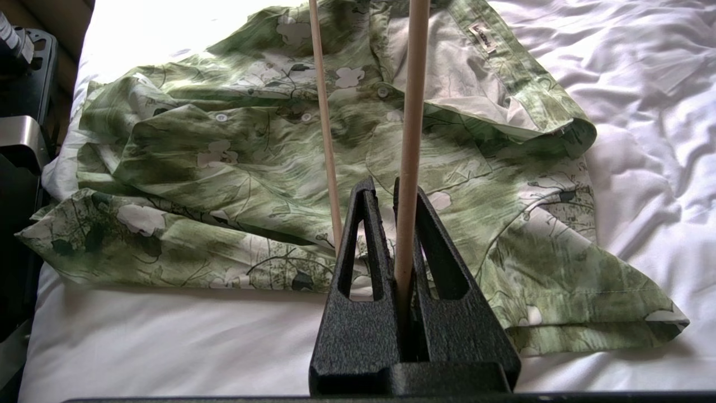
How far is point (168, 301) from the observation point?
1.133 feet

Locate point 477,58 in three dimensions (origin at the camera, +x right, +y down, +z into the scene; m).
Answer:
(0.156, -0.189, 0.469)

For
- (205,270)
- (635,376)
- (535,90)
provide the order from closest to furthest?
(635,376) → (205,270) → (535,90)

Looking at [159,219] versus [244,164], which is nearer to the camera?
[159,219]

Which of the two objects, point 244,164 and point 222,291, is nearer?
point 222,291

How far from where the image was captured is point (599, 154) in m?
0.373

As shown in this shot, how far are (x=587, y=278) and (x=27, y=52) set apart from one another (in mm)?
829

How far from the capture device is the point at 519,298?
30.2cm

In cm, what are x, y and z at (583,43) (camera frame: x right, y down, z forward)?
(28.9, -20.5, 45.8)

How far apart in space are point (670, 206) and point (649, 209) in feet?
0.064

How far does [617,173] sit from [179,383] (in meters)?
0.461

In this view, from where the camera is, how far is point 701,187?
1.128 feet

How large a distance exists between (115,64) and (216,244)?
0.404m

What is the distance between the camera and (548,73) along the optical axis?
43.0cm

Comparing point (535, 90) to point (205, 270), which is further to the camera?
point (535, 90)

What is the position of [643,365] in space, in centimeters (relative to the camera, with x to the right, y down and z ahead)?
(22.4, 12.8, 27.8)

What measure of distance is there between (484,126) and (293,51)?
293 mm

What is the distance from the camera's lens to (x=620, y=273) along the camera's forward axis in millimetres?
282

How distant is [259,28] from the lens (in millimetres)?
496

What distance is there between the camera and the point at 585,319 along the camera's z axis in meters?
0.293

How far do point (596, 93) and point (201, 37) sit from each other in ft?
1.796

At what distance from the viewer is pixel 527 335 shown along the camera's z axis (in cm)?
29.3

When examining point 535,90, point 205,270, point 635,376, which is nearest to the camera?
point 635,376
